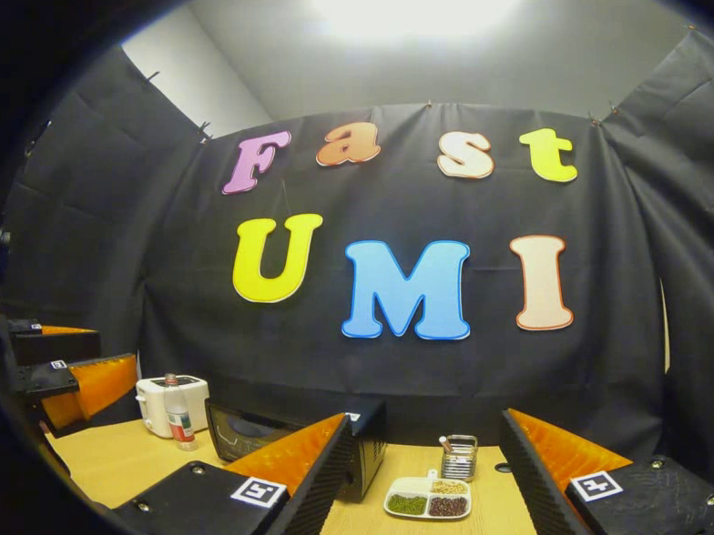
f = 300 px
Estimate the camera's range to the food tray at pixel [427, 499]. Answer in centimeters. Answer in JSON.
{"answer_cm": 34.5}
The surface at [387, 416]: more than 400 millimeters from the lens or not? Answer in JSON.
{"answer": true}
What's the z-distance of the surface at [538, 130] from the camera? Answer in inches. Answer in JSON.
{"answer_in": 32.8}
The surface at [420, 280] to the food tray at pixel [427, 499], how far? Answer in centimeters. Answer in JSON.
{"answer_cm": 58.0}
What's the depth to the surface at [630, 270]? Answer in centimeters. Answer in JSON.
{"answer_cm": 56.2}
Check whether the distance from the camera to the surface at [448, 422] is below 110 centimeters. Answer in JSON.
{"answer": true}
